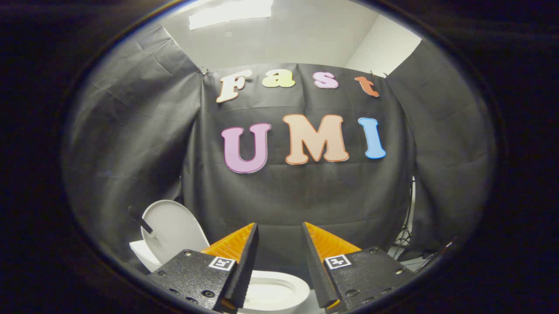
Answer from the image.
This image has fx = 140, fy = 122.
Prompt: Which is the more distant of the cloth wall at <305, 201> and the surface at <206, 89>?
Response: the surface at <206, 89>

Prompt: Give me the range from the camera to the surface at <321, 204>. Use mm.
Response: approx. 618 mm

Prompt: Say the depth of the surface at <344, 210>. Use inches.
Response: approx. 23.6 in

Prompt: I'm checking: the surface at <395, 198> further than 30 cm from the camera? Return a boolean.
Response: true

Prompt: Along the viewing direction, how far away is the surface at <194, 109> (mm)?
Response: approx. 799 mm

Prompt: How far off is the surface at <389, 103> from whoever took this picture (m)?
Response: approx. 0.780 m

